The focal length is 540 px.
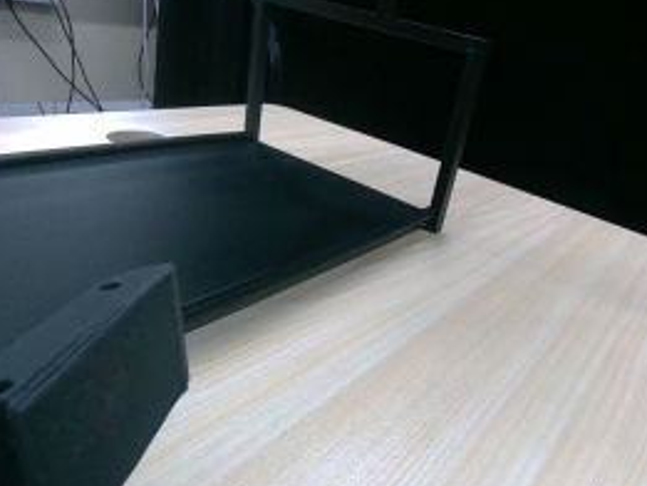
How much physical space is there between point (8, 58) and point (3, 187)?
1425 millimetres

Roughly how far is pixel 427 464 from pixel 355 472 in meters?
0.03

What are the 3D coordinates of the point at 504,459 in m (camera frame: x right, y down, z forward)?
(0.071, 0.085, 0.202)

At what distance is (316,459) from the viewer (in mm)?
194

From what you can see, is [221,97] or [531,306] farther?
[221,97]

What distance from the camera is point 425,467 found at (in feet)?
0.64

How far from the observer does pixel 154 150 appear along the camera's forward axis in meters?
0.45

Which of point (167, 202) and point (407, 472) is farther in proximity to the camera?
point (167, 202)

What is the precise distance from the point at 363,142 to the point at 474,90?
276mm

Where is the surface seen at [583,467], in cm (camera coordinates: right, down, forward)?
(10.4, 9.0, 20.3)

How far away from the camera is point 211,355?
0.790ft

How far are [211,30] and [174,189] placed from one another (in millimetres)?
1130

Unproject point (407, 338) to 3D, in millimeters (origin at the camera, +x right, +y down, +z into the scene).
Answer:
(43, 48, 271)

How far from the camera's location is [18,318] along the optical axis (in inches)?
9.60

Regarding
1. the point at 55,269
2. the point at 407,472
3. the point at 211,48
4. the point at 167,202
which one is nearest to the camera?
the point at 407,472

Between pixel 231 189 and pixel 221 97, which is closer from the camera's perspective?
pixel 231 189

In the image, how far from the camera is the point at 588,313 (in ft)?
1.05

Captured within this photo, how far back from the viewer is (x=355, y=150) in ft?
1.91

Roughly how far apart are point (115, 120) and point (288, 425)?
42.2cm

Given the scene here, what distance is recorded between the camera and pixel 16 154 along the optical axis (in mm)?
389

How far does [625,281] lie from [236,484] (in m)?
0.32

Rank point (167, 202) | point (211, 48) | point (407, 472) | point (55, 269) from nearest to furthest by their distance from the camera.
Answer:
1. point (407, 472)
2. point (55, 269)
3. point (167, 202)
4. point (211, 48)

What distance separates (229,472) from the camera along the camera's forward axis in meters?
0.19
